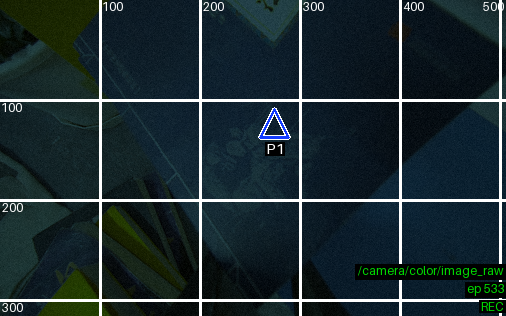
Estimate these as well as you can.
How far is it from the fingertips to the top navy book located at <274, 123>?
7 centimetres, roughly.
